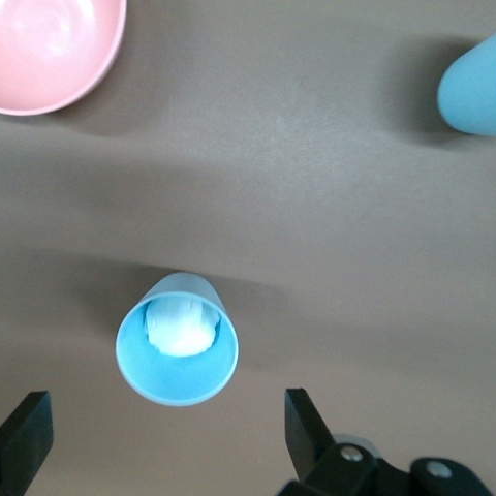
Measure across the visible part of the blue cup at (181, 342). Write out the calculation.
Physical span ≈ 7.8 cm
Endpoints: (135, 389), (221, 303)
Span in pixels = √((221 − 135)² + (389 − 303)²) = 122 px
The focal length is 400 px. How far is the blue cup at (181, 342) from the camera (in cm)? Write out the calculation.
Depth = focal length × physical span / span in pixels = 400 × 7.8 / 122 = 25.6 cm
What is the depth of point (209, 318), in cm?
29.5
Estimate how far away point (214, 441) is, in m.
0.350
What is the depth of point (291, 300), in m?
0.318
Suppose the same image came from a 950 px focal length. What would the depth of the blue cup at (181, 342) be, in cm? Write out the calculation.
Depth = focal length × physical span / span in pixels = 950 × 7.8 / 122 = 60.7 cm
